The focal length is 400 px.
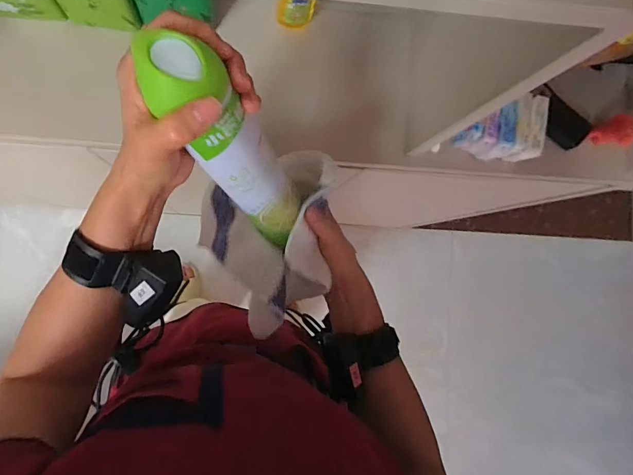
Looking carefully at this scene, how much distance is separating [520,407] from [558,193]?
133.1cm

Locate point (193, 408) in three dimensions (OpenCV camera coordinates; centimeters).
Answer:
(-9.0, 12.4, 28.4)

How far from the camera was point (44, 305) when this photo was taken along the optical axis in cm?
31.1

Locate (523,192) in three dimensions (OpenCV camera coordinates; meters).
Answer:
(0.432, -0.096, 0.897)

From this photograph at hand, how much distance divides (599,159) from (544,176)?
0.131 metres

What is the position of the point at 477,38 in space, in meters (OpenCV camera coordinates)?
(0.169, -0.212, 0.445)

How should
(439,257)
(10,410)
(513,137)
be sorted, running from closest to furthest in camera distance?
(10,410)
(513,137)
(439,257)

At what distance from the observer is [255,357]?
40.1 cm

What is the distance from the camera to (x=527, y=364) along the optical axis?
1.815 metres

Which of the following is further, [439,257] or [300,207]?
[439,257]

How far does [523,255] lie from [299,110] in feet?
5.399

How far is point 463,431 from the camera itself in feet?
5.730

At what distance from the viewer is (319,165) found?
0.417 metres

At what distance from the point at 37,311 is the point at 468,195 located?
3.123 ft

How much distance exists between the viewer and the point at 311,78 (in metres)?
0.553

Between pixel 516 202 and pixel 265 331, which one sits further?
pixel 516 202

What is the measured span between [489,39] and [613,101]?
14.44 inches

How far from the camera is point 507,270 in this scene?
1.909 metres

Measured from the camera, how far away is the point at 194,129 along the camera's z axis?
0.218m

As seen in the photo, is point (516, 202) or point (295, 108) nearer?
point (295, 108)

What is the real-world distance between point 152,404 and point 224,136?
0.637ft

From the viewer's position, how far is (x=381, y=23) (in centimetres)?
53.4

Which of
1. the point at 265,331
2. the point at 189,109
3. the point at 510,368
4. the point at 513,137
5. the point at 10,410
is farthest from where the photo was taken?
the point at 510,368
